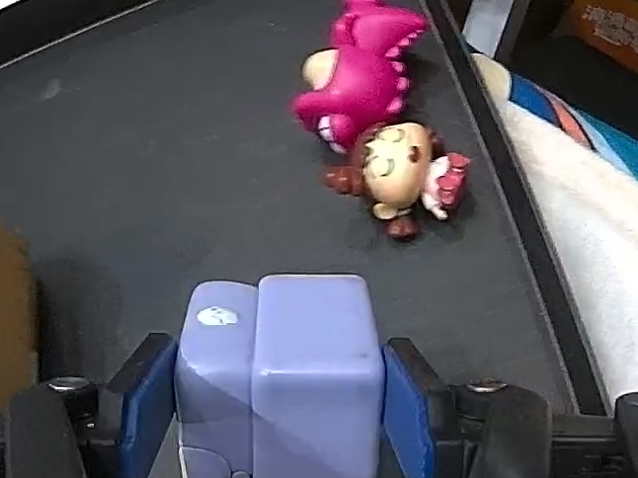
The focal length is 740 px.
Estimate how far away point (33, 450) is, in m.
0.078
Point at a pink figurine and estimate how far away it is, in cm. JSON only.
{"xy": [370, 24], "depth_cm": 27.5}
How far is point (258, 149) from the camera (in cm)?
29.9
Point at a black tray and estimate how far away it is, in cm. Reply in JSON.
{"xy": [113, 114], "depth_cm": 33.1}
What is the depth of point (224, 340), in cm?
12.7
